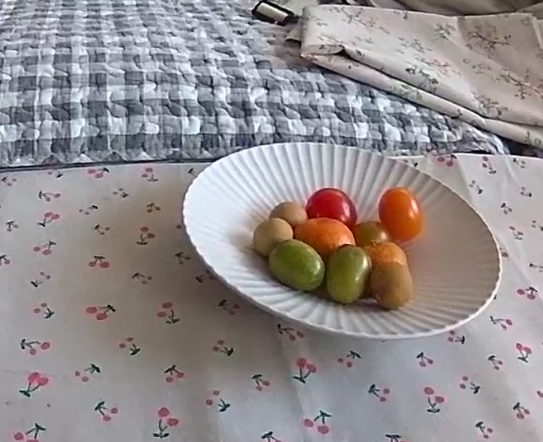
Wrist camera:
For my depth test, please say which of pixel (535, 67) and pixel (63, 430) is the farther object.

Pixel (535, 67)

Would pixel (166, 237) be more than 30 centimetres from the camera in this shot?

Yes

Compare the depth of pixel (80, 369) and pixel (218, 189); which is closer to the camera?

Pixel (80, 369)

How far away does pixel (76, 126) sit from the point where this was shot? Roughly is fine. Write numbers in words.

Forty-nine centimetres

